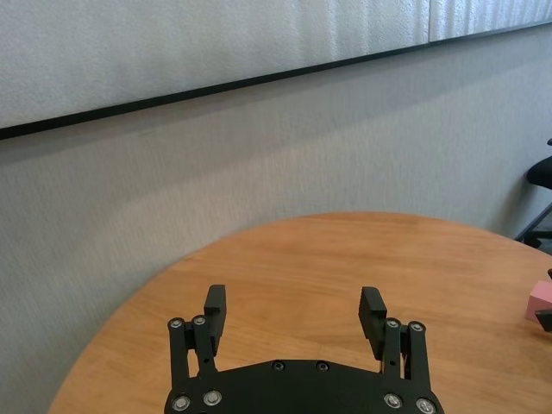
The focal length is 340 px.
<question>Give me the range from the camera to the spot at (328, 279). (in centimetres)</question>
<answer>Around 44.8 cm.</answer>
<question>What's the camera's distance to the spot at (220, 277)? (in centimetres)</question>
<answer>Around 48.7 cm.</answer>
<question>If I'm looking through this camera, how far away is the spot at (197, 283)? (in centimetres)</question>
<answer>Around 48.1 cm.</answer>
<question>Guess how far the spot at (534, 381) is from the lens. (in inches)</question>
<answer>Around 11.2 in.</answer>
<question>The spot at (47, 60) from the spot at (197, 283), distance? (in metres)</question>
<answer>Around 0.320 m.</answer>
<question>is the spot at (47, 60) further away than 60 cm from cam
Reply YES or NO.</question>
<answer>NO.</answer>
